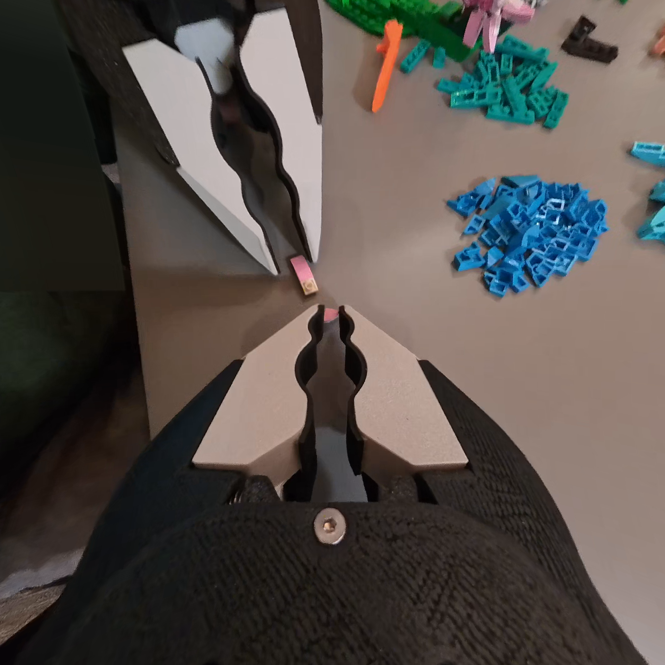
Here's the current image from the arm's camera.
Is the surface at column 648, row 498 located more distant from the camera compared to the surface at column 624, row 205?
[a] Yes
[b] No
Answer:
b
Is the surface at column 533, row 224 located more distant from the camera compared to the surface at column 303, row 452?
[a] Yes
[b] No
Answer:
a
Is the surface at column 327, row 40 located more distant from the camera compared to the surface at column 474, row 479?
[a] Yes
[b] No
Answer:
a
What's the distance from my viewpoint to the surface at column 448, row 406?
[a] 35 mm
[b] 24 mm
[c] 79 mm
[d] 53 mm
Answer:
c
